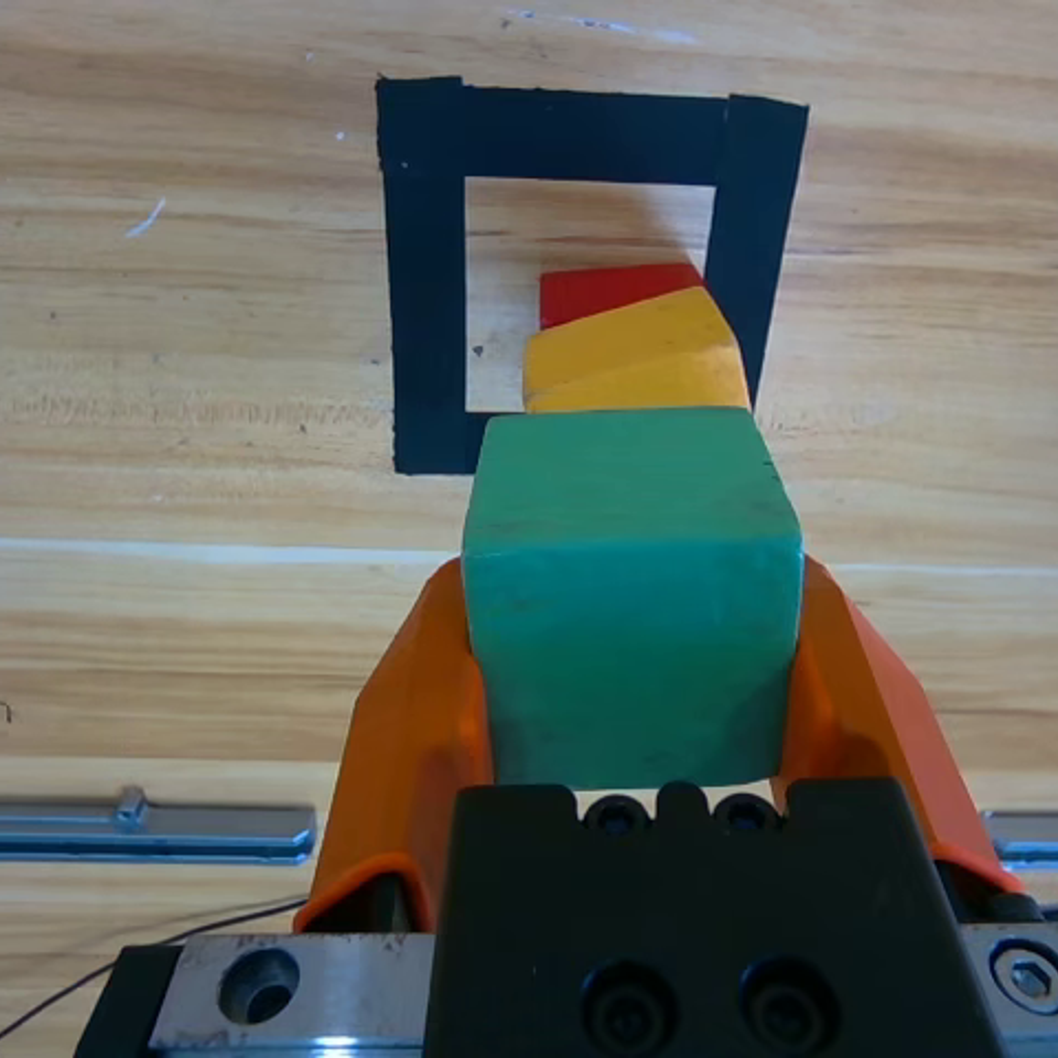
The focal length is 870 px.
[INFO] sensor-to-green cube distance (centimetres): 10.2
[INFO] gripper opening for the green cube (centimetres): 4.0
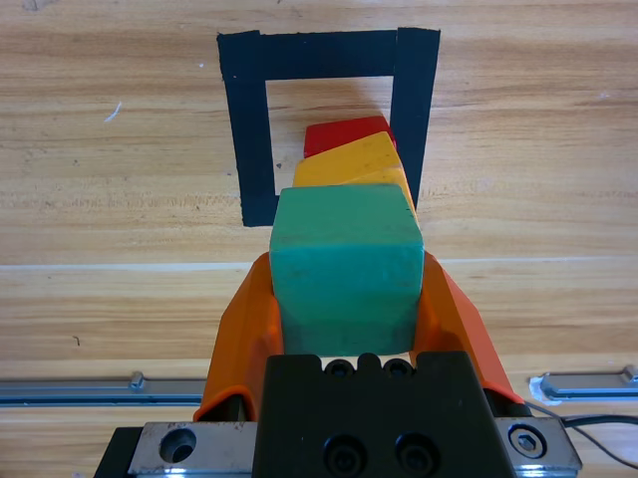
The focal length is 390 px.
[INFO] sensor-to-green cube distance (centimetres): 10.2
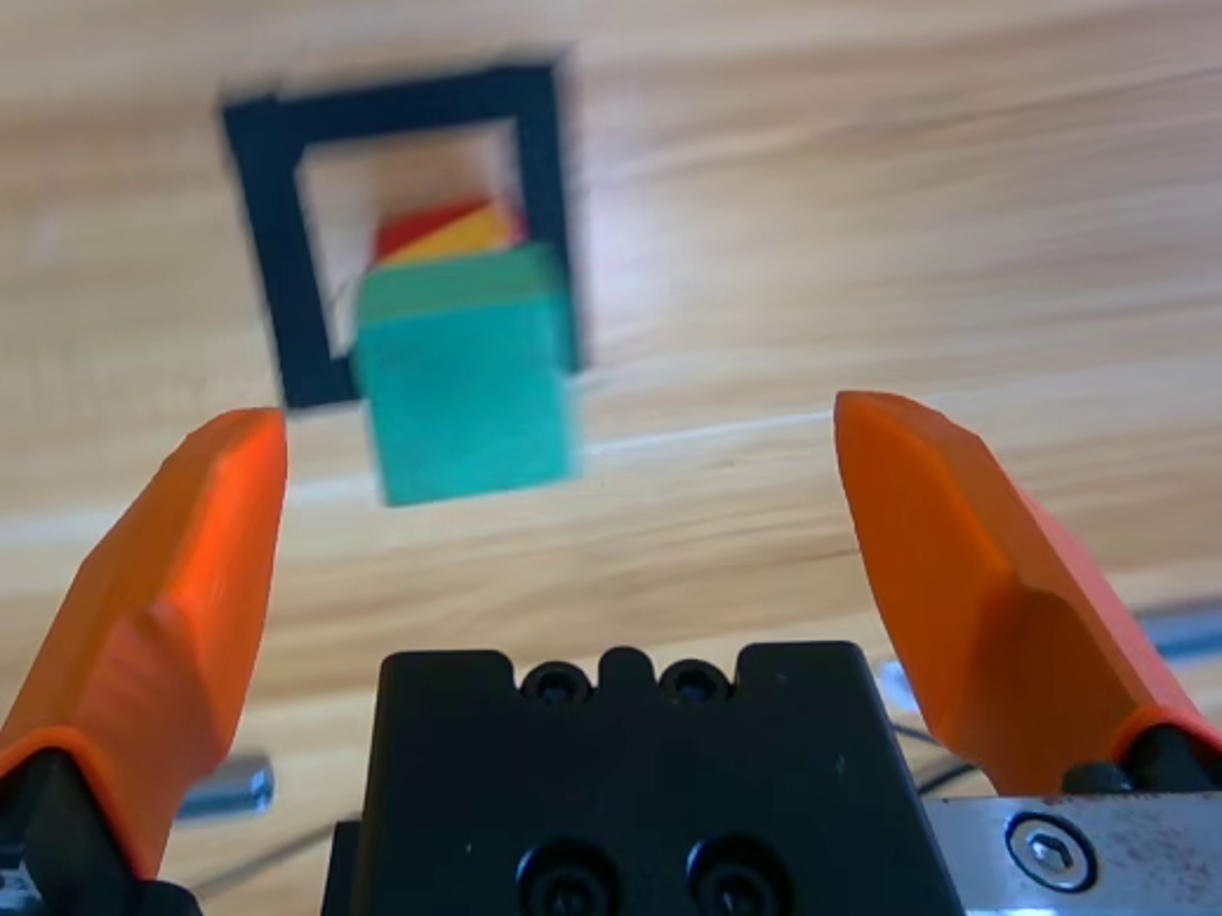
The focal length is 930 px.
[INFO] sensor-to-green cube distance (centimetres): 17.8
